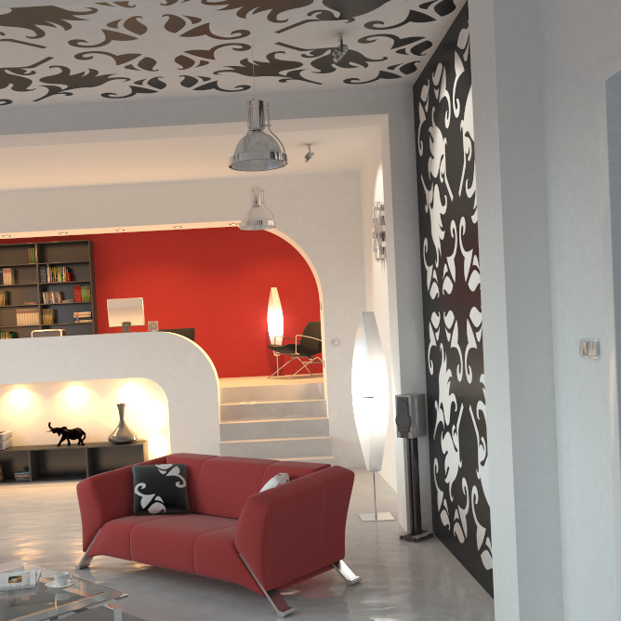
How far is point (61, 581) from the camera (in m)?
4.515
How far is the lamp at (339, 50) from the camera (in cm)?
522.5
